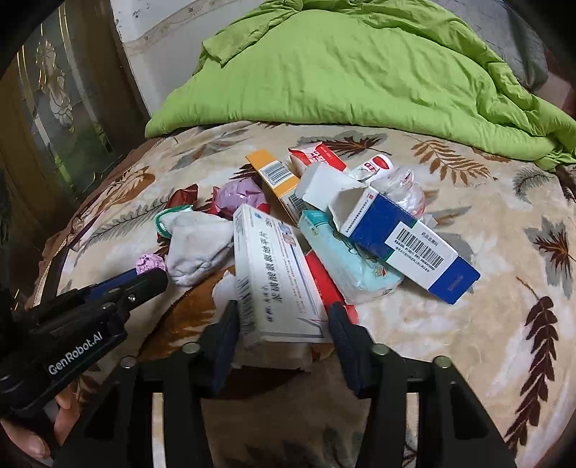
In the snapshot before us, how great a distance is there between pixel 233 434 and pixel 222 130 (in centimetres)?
50.4

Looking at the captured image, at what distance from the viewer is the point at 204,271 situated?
0.162 metres

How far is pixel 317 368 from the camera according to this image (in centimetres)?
11.9

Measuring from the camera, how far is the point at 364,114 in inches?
13.16

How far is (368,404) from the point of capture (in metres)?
0.097

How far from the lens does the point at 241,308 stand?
0.108 meters

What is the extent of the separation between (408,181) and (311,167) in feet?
0.289

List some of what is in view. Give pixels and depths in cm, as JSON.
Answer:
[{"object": "white box", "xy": [273, 274], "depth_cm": 12.3}]

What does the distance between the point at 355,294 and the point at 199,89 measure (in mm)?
590

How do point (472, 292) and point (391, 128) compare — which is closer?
point (472, 292)

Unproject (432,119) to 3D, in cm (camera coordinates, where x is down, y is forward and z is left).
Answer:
(-23.8, 28.7, -27.4)

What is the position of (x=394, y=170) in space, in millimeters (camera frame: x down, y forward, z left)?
(-82, 203, -116)

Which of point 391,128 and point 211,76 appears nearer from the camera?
point 391,128

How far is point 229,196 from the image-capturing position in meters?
0.203

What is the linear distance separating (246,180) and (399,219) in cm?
15.3

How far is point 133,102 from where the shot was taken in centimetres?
70.7

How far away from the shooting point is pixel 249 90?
0.398m

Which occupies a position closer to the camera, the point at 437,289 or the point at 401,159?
the point at 437,289
